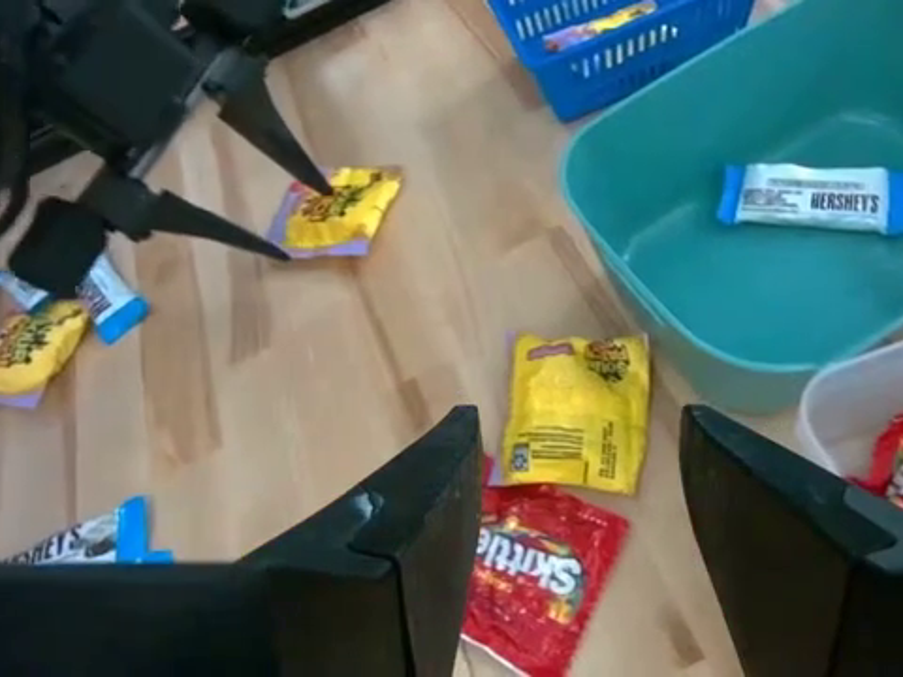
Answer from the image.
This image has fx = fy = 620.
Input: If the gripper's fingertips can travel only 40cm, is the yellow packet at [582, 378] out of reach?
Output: no
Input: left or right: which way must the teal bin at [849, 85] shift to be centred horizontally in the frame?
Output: left
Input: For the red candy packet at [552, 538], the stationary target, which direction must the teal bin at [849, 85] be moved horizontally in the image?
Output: left
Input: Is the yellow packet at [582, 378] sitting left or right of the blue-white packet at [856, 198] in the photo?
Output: left
